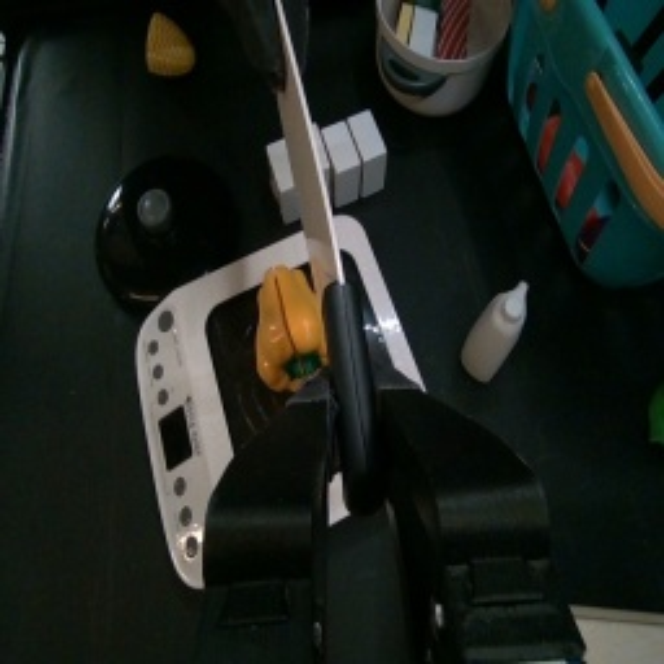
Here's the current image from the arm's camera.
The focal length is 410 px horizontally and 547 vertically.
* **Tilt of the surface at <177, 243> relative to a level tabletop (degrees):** 10
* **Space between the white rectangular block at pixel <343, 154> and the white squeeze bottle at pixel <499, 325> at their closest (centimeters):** 12.7
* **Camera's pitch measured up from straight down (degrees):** 24
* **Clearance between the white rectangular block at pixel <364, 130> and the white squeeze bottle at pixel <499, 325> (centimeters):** 12.2
